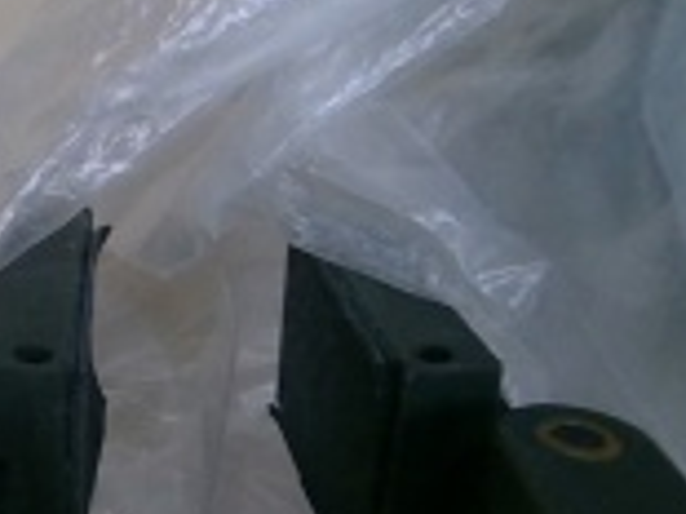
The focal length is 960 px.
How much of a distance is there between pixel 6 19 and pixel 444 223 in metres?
0.06

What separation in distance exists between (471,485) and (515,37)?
0.07 meters

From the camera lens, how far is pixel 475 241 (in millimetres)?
135

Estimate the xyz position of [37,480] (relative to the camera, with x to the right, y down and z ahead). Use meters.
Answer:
(-0.025, 0.018, 0.075)

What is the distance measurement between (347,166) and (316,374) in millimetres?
39

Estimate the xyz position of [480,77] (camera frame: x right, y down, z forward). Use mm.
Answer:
(18, -24, 139)

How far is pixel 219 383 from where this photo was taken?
11.9cm

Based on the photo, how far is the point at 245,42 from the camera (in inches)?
4.86

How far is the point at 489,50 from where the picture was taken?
5.48 inches

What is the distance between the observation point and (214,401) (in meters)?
0.12

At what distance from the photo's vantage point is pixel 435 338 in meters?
0.09

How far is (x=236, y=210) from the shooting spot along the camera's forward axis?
0.392 feet

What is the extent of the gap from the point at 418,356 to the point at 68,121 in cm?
5.4

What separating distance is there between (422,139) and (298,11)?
0.02 meters

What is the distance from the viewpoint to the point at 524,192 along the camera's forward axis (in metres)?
0.14

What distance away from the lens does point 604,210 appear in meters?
0.14

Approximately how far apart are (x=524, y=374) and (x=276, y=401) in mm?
40

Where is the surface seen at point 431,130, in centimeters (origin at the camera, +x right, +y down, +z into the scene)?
(1.1, -1.7, 13.6)
